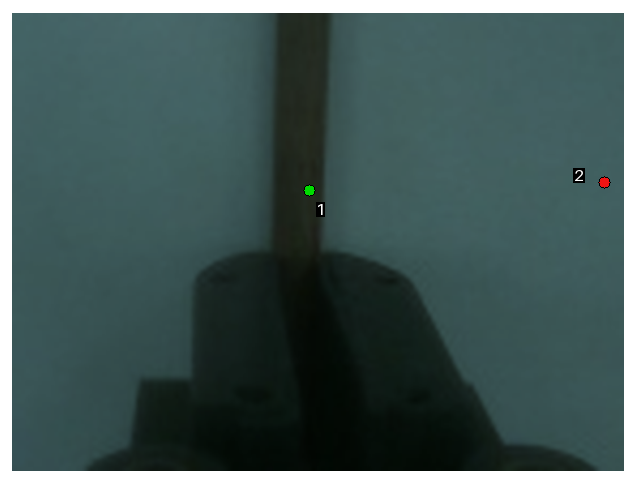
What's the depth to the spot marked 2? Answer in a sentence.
It's about 0.109 m away.

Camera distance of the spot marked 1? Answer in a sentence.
It's about 0.106 m away.

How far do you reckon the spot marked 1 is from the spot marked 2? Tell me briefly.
Estimated: 0.033 m.

